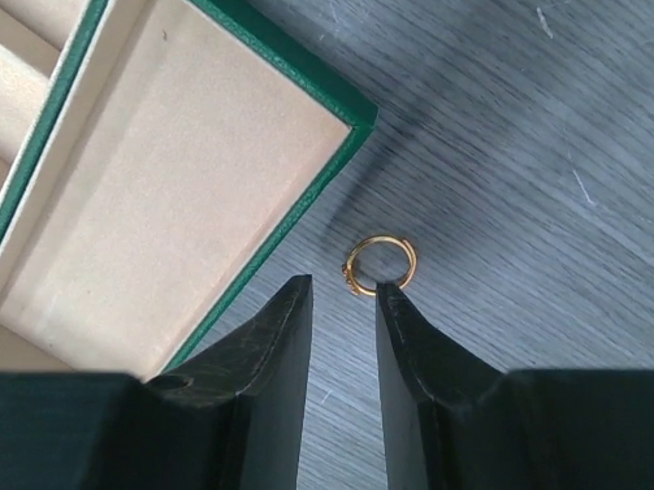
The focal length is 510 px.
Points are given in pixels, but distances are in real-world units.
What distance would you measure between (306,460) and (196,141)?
136mm

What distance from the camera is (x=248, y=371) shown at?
0.083m

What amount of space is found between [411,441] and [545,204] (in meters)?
0.101

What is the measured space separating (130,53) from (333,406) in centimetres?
13.7

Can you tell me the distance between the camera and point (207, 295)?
0.173 metres

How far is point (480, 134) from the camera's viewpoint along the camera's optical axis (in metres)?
0.138

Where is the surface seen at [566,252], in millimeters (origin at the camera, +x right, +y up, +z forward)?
(72, -2, 150)

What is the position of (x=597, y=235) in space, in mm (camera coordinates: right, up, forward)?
(80, 3, 146)

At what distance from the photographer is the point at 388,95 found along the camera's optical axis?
5.41 inches

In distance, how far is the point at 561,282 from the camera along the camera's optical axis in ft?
0.509

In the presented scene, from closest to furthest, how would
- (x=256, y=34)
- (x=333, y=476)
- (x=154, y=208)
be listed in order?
1. (x=256, y=34)
2. (x=154, y=208)
3. (x=333, y=476)

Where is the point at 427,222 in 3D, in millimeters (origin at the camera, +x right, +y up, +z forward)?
(30, 7, 153)

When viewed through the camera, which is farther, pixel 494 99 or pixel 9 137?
pixel 9 137

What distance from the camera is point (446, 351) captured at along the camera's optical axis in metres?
0.091

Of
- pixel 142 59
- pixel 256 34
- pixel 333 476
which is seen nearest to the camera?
pixel 256 34

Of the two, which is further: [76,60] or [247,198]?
[247,198]

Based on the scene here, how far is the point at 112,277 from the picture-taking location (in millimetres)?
176

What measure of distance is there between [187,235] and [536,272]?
4.32 inches

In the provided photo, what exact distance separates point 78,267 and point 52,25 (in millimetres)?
77

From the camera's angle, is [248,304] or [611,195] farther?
[248,304]

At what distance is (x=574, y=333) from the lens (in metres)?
0.163

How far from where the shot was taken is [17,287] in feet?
0.602

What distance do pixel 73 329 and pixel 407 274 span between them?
12.3 centimetres
